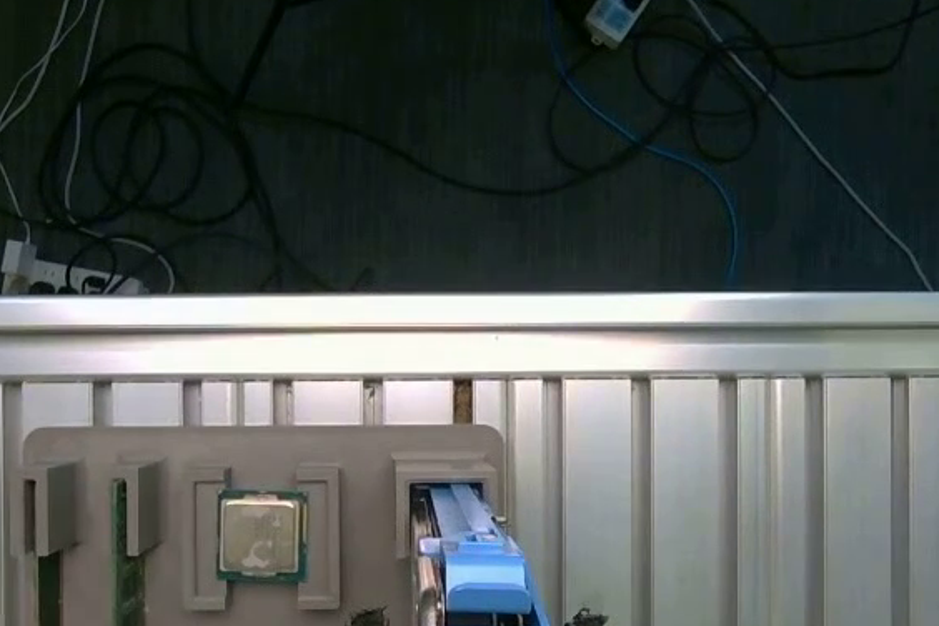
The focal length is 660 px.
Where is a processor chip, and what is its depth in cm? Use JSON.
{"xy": [260, 523], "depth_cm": 27.0}
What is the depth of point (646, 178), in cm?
112.2
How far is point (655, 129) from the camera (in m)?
1.122
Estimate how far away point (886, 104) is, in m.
1.131
